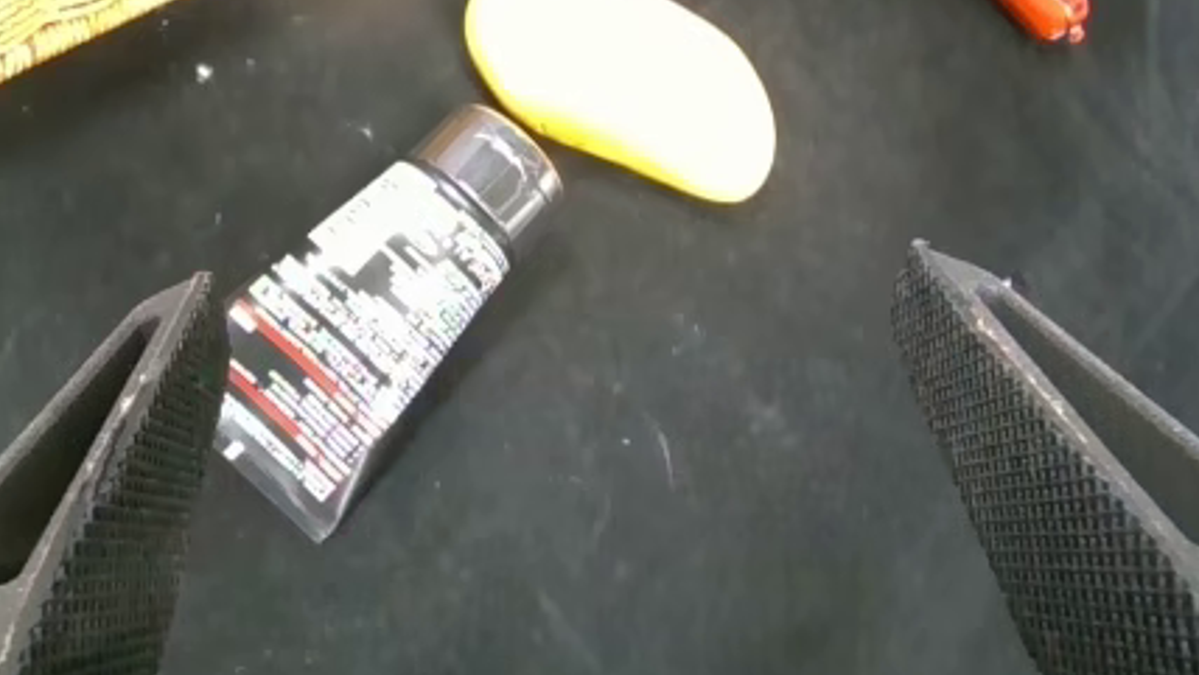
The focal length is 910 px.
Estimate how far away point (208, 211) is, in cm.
28.5
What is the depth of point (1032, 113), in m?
0.415
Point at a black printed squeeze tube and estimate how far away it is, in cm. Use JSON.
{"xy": [351, 315], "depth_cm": 26.3}
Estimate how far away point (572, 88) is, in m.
0.297
